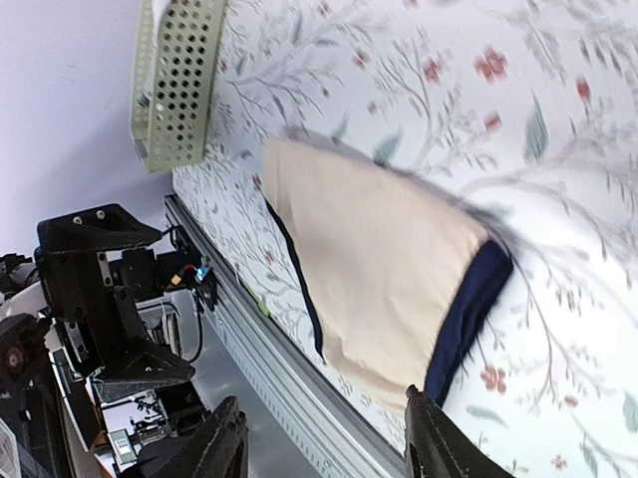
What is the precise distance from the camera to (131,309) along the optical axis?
0.232 m

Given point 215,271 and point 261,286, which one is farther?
point 215,271

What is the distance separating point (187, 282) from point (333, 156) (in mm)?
399

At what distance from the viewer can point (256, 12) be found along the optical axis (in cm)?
29.2

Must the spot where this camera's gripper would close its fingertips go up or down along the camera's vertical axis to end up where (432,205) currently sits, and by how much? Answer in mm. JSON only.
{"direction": "up", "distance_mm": 69}

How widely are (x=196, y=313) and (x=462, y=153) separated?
1.945ft

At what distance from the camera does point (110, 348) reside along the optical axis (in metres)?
0.215

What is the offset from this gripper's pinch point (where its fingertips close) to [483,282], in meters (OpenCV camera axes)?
(0.077, -0.030, 0.056)

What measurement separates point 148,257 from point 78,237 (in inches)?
13.39

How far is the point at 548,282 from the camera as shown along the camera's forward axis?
0.136 m

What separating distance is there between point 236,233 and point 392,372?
25.9 centimetres

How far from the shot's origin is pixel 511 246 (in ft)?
0.491

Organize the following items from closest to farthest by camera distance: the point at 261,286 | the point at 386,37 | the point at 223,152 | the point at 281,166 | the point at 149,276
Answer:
the point at 386,37 < the point at 281,166 < the point at 261,286 < the point at 223,152 < the point at 149,276

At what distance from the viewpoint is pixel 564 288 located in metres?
0.129

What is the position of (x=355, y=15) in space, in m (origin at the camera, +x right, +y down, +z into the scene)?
(0.024, -0.151, 0.197)

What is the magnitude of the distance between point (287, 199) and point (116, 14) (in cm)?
54.1

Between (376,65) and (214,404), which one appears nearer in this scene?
(376,65)

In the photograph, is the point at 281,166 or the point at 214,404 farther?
the point at 214,404

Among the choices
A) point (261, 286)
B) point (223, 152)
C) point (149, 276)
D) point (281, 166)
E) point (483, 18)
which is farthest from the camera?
point (149, 276)

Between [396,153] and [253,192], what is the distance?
0.637ft

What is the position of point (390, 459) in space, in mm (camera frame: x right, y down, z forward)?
(64, 206, 264)

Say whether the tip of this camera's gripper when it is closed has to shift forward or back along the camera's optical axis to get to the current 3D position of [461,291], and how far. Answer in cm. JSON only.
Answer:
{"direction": "forward", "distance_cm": 6.5}

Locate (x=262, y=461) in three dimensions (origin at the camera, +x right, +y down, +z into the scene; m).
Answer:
(-0.108, 0.419, 0.533)

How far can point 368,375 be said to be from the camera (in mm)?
235

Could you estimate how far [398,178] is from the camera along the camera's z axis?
19.7 centimetres

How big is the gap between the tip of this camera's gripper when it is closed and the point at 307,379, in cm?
26.9

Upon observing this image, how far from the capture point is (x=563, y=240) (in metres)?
0.127
